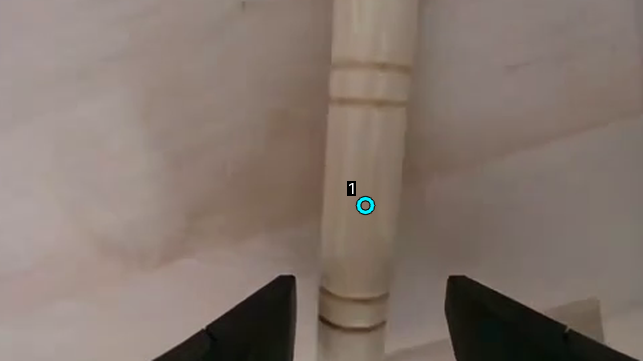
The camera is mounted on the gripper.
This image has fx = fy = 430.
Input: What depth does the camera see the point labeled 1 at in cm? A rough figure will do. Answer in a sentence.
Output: Measured from the camera, the point labeled 1 is 10 cm away.
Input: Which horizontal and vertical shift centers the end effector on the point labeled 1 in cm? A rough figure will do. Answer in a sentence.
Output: Lining the jaws up with the point labeled 1 requires a translation of 0 cm left and 3 cm up.
